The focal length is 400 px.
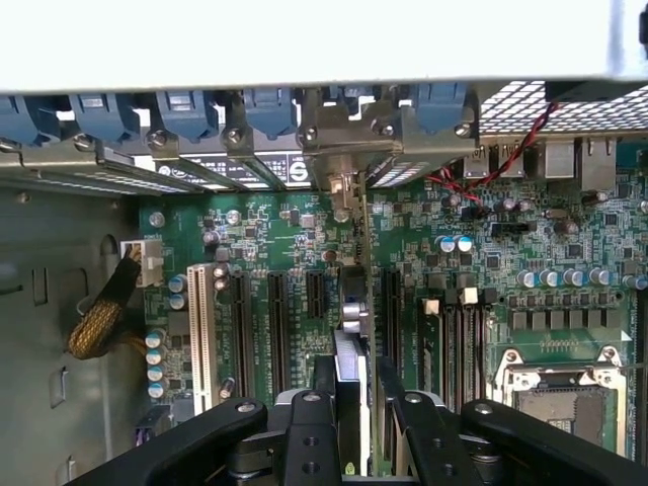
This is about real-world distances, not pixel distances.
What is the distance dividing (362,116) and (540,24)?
1.90 inches

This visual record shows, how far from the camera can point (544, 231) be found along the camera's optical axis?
217 millimetres

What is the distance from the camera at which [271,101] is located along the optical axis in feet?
0.298

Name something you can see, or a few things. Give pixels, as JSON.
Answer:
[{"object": "gpu", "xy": [354, 404]}]

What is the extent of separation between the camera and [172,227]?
0.708 ft

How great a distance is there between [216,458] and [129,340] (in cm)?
14.2

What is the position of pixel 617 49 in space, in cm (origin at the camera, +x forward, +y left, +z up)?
(6.5, -4.8, 3.3)

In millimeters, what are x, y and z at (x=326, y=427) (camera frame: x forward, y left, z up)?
(89, -1, -40)

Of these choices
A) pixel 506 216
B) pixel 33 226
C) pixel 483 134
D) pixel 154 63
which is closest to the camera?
pixel 154 63

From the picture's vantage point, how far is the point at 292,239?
217 millimetres

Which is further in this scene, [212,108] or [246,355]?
[246,355]

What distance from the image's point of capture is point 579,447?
0.271 feet

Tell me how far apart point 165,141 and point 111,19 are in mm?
44

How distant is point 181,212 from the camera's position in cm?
21.5

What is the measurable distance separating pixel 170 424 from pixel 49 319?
9.5 centimetres

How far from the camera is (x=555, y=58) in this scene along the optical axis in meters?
0.064

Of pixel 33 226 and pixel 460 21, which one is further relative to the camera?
pixel 33 226

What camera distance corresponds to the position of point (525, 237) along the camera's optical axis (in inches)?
8.55
